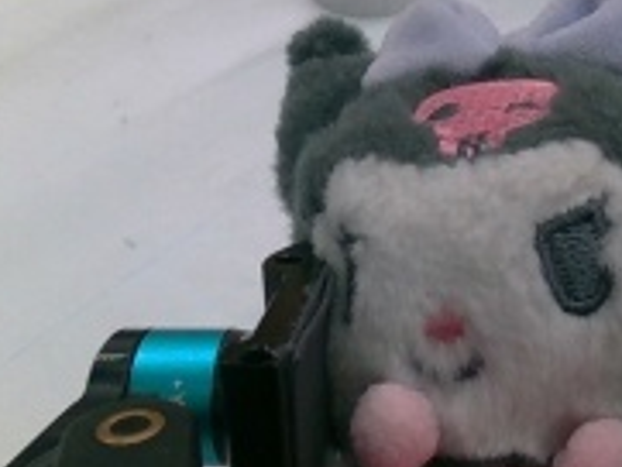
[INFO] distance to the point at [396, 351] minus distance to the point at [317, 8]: -0.29 m
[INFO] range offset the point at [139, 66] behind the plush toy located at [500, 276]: 0.27 m
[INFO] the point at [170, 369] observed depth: 0.08 m
